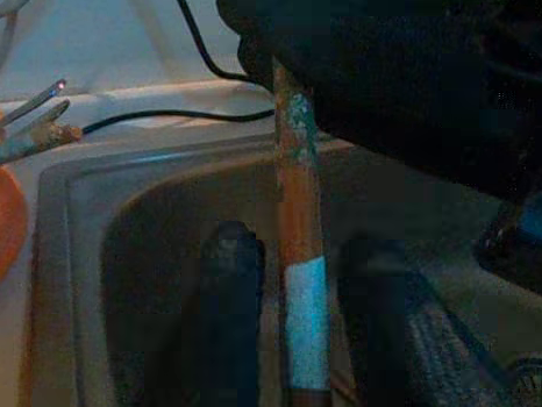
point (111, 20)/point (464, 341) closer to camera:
point (464, 341)
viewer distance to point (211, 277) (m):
0.084
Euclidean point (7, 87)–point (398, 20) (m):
0.392
